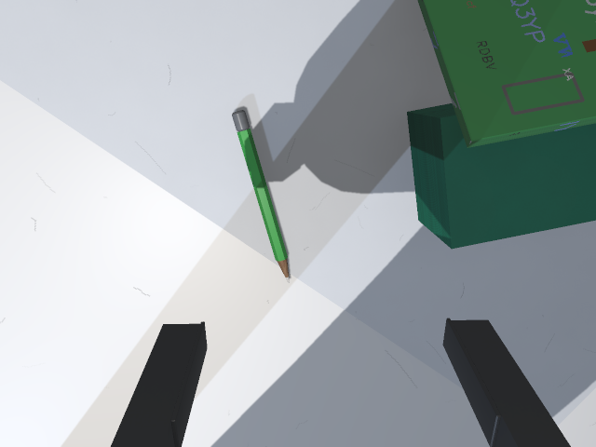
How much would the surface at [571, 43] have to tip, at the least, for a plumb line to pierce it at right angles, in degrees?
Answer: About 35 degrees.
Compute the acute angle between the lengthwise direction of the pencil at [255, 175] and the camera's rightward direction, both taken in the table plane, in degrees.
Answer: About 75 degrees.
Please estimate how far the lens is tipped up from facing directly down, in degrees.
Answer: About 17 degrees.
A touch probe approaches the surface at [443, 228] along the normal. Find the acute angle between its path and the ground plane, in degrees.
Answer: About 0 degrees.
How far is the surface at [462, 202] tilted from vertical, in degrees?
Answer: About 90 degrees.
